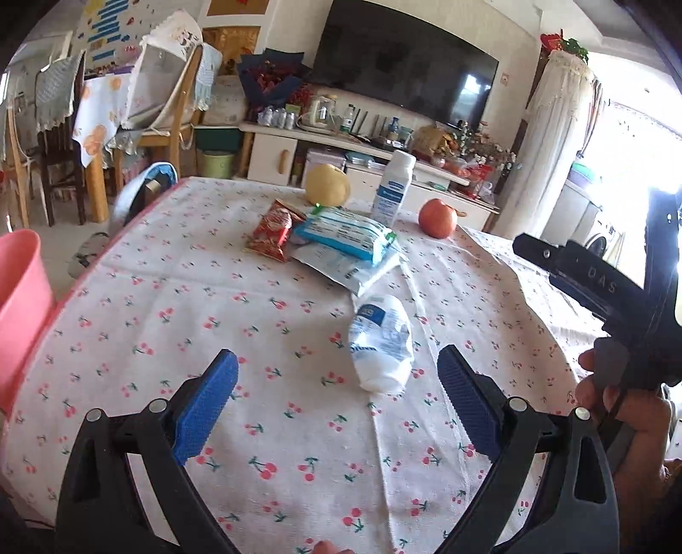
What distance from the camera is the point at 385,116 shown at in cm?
147.4

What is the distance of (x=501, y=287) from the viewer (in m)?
0.388

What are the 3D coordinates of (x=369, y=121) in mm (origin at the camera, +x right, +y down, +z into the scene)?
(217, -1038, 1496)

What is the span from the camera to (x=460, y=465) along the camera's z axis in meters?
0.147

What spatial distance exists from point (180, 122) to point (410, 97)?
1380mm

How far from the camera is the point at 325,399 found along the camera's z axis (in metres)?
0.177

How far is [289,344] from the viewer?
0.691ft

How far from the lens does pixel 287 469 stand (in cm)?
12.9

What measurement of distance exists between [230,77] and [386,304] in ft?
5.488

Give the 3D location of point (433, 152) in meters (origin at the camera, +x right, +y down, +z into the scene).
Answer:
(0.630, -0.824, 1.486)

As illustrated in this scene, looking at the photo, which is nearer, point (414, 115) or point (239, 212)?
point (239, 212)

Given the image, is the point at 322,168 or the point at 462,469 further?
the point at 322,168

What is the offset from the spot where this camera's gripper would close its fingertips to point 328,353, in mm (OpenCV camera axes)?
(-7, 28, 82)

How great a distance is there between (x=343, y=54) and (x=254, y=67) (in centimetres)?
54.1

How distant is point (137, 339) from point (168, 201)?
281 mm

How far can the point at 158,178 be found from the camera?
1.439 ft

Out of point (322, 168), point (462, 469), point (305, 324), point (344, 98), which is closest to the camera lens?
point (462, 469)

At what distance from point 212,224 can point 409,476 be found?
1.179 feet

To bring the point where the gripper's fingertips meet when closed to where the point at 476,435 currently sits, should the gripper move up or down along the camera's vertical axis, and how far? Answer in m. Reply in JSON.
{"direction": "down", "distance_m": 0.018}

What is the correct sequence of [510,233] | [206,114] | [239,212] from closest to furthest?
[239,212] → [206,114] → [510,233]

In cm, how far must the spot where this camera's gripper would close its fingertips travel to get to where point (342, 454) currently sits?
8.4

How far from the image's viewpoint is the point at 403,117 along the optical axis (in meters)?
1.477

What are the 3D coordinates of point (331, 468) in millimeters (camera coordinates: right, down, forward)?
(-4, 122, 136)

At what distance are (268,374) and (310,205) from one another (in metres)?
0.330

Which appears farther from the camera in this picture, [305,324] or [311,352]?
[305,324]

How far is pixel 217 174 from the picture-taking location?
1372mm

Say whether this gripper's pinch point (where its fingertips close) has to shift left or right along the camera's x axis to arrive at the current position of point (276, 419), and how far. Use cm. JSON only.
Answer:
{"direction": "left", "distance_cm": 4.1}
